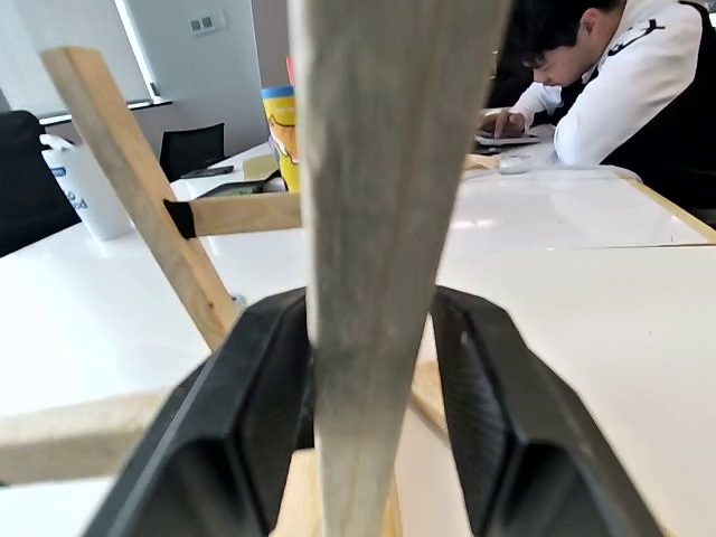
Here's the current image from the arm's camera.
Which would the camera see as farther away: the leg at pixel 385,169 or pixel 79,162?
=> pixel 79,162
Could you check which is nearer to the camera, pixel 658,115 or pixel 370,402?
=> pixel 370,402
what depth is pixel 538,46 at
Roughly is fine.
=> 71 cm
